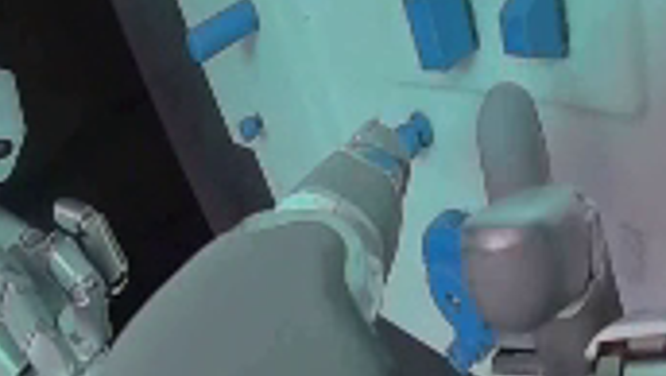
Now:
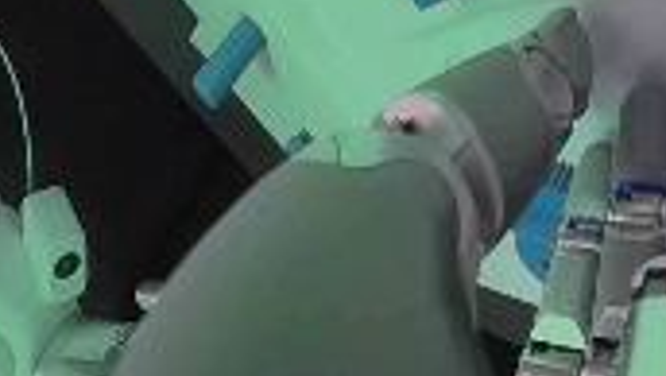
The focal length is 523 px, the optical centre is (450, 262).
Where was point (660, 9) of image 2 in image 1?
[581, 137]
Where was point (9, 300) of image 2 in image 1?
out of view
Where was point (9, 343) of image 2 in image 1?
out of view
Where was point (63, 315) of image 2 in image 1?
out of view
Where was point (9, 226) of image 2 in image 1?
out of view
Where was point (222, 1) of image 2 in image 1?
out of view
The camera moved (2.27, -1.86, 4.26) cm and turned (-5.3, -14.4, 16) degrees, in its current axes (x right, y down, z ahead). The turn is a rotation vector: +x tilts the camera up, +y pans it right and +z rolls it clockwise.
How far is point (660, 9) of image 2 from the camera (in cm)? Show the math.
In image 1: (581, 137)
Lens distortion: too large to triangulate
Estimated depth ≈ 10.5 cm
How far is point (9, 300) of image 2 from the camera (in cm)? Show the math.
In image 1: out of view, so can't triangulate
Estimated depth ≈ 25.6 cm
